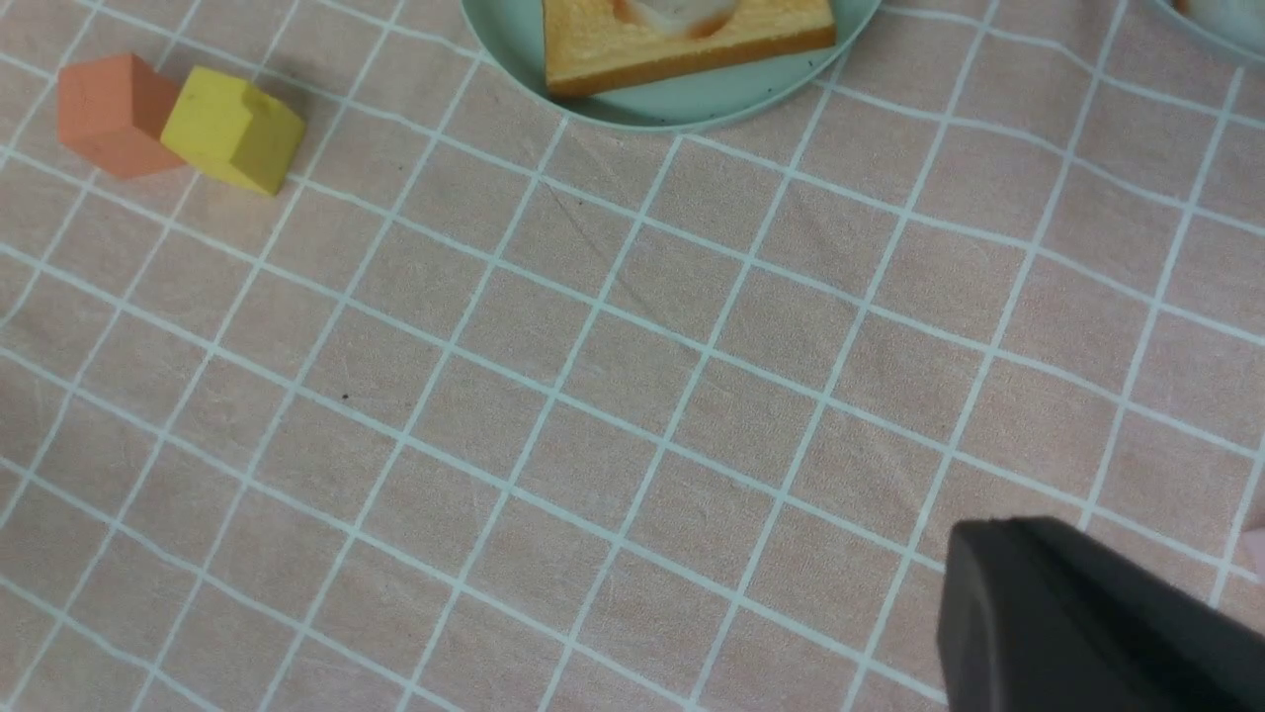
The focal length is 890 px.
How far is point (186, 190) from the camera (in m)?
0.40
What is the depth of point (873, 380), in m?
0.33
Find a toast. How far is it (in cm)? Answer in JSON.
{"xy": [613, 50], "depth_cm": 36.0}
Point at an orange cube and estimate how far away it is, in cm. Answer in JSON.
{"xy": [116, 100], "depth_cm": 37.0}
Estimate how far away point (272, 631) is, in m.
0.34
